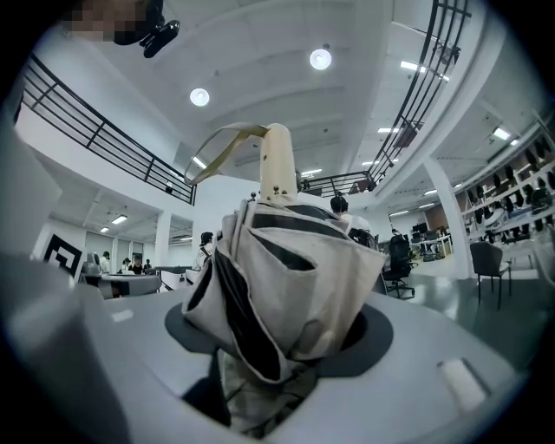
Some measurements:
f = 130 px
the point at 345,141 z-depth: 4370 millimeters
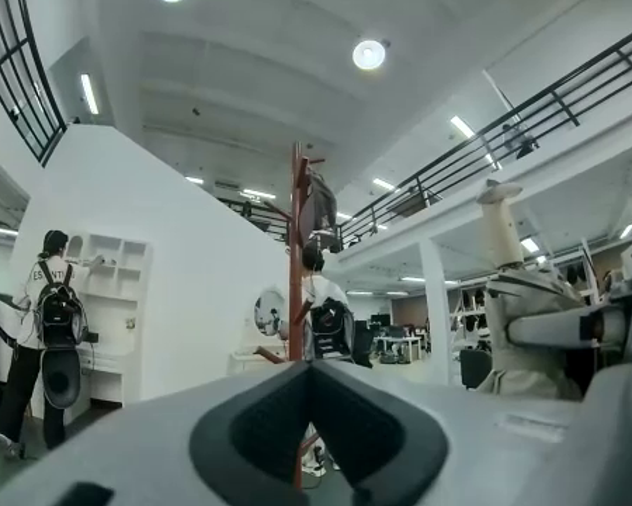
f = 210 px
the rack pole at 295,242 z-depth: 558 millimeters
